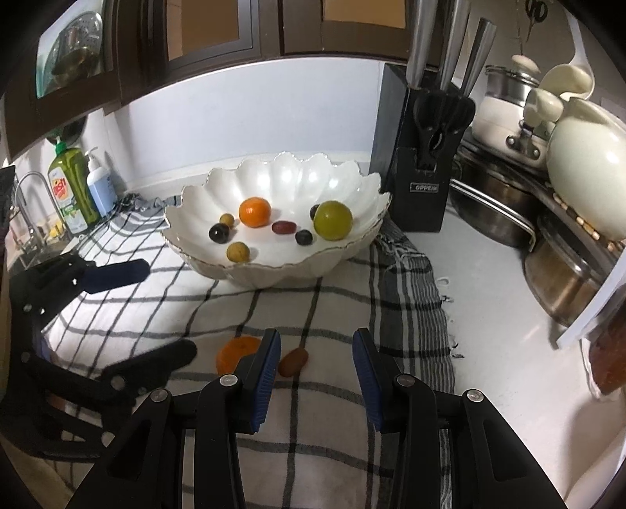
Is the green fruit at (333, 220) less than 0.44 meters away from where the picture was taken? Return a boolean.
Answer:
true
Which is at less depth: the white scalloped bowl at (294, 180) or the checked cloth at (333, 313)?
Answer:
checked cloth
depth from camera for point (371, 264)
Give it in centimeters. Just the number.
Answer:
27.6
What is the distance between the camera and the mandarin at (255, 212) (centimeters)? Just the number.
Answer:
30.7
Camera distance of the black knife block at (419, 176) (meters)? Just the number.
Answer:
0.274
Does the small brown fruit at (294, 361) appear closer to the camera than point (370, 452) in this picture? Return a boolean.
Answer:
false
